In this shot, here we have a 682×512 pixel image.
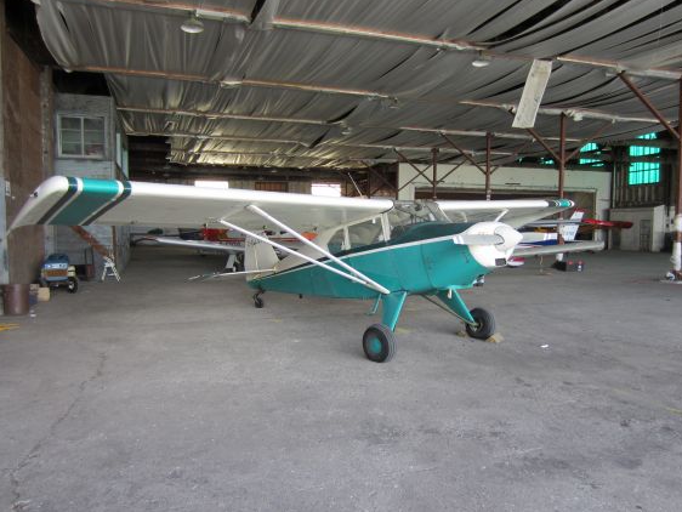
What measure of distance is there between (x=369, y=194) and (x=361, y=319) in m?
20.9

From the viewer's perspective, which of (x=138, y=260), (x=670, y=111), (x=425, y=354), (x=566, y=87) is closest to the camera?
(x=425, y=354)

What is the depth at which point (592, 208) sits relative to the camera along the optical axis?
3017cm

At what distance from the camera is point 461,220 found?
24.8 ft

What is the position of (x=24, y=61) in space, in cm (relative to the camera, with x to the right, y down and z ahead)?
(-649, -400, 946)

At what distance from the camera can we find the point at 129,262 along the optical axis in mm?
19331

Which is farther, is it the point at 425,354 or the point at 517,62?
the point at 517,62

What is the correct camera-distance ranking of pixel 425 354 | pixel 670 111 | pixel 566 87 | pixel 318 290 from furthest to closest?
pixel 670 111 > pixel 566 87 > pixel 318 290 > pixel 425 354

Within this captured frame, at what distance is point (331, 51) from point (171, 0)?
10.4 ft

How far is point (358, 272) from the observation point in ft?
19.0

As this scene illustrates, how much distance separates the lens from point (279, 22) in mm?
7669

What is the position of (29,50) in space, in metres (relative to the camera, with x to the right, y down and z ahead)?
(-6.77, -4.47, 10.03)

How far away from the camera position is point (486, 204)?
722cm

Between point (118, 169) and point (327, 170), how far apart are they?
19204 millimetres

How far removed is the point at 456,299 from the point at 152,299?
6.71 meters

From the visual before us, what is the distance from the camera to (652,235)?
1087 inches

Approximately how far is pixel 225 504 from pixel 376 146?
18.9 metres

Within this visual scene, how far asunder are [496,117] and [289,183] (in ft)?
71.2

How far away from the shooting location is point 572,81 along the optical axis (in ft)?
37.1

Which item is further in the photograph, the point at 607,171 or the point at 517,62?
the point at 607,171

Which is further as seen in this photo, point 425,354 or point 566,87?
point 566,87

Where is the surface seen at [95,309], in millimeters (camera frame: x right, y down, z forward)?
(-4465, 982, 8290)

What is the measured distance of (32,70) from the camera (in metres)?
10.2
